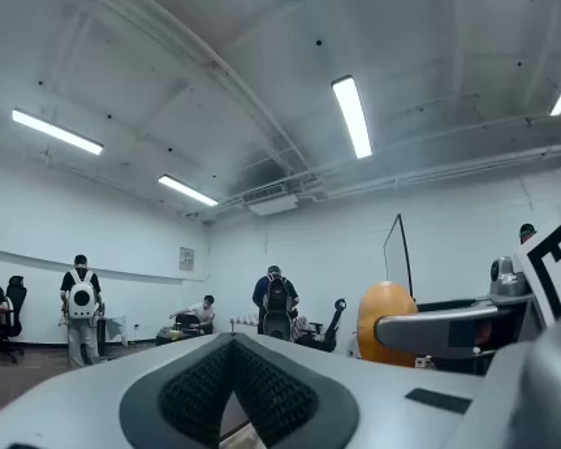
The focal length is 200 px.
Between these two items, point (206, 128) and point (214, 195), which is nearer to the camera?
point (206, 128)

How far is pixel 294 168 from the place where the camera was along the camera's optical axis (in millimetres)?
3938

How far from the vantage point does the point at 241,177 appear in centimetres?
420.0

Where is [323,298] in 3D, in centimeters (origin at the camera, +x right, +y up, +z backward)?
(87.3, -142.9, -377.9)

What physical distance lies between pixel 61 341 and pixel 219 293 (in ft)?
12.146

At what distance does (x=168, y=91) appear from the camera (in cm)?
206.9

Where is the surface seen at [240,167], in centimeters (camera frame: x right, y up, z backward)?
(-77.8, 116.3, -384.2)

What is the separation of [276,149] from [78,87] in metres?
3.126

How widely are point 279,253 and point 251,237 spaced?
85.7cm

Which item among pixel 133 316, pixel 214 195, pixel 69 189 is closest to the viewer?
pixel 69 189

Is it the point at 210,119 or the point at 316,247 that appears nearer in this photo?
the point at 210,119

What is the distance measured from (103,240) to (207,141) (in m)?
2.851

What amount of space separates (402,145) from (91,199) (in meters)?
5.566

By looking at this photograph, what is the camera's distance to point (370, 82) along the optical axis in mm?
2299

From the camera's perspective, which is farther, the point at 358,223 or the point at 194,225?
the point at 194,225

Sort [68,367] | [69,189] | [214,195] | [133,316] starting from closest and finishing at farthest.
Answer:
[68,367], [69,189], [133,316], [214,195]

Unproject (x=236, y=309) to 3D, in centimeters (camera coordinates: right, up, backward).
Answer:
(-101.2, -206.5, -444.9)

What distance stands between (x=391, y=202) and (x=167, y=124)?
162.99 inches

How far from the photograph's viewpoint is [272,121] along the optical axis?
109.09 inches

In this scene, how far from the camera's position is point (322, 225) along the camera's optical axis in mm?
4204

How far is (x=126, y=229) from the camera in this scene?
11.096 feet

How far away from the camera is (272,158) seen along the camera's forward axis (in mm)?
3461

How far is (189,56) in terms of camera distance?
5.567ft
